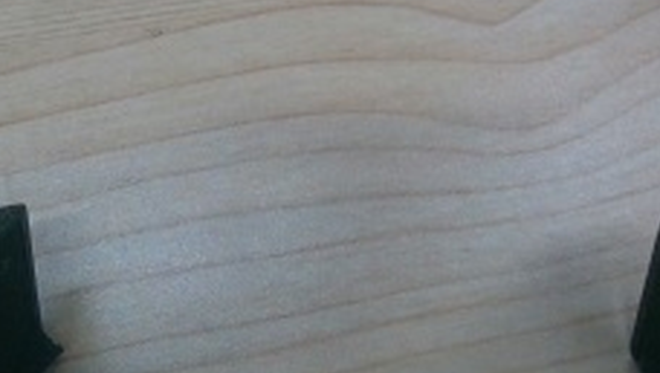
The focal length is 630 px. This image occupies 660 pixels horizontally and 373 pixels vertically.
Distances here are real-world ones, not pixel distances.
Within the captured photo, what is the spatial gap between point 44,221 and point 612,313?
0.10m

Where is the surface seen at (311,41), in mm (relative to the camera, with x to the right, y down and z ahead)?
(-4, -28, 126)

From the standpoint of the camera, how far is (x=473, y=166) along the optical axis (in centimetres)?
11.5

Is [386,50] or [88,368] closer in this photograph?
[88,368]

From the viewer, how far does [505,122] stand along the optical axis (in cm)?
12.0

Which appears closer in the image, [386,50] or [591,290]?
[591,290]

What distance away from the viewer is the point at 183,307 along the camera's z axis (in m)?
0.10

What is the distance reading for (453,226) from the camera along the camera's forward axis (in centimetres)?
10.9

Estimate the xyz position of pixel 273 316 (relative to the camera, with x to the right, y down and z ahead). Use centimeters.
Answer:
(-0.9, 2.1, 10.0)

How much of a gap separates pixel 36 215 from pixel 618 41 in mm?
116

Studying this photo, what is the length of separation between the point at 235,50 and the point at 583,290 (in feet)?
0.25

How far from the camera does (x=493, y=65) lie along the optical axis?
0.413 feet

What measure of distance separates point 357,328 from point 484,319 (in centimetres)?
2.0

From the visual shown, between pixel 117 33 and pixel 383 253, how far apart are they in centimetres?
6.8

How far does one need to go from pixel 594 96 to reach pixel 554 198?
0.080ft

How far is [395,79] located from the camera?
0.12 metres

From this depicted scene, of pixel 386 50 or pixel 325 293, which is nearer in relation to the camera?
pixel 325 293

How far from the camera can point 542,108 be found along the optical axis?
0.400 feet

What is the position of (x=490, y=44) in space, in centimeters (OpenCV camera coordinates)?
(3.1, -2.8, 12.8)

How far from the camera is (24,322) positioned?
0.259ft

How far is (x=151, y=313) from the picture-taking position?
9.8 cm
